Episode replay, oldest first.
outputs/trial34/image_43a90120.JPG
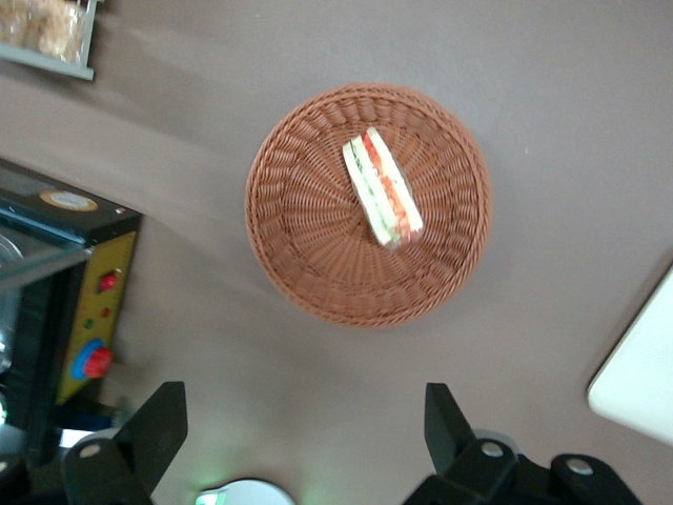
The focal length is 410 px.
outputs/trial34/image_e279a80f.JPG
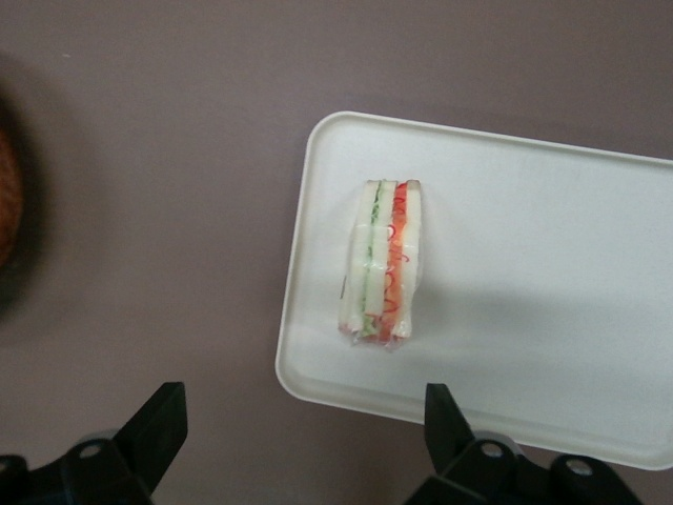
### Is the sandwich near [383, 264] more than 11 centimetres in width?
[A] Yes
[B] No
[B] No

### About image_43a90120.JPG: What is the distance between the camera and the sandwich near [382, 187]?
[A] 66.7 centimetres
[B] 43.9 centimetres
[B] 43.9 centimetres

